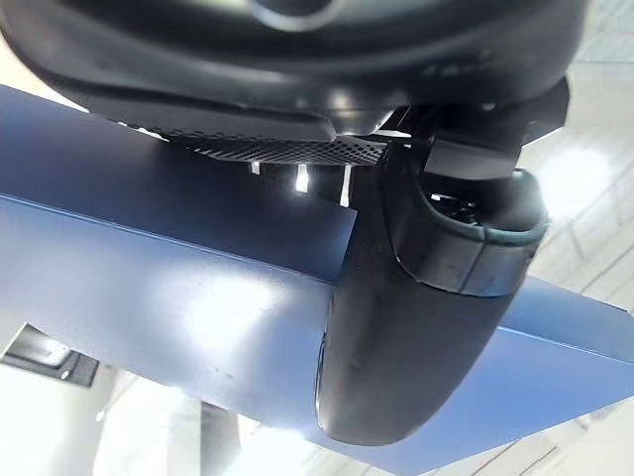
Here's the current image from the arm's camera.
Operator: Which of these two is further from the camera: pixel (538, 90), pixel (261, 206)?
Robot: Pixel (261, 206).
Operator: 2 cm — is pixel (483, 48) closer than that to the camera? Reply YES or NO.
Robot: NO.
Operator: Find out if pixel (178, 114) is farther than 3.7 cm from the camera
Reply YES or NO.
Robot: YES.
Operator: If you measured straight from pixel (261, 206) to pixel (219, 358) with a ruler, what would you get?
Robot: 8.0 cm.
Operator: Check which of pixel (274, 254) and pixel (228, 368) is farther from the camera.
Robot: Pixel (228, 368).
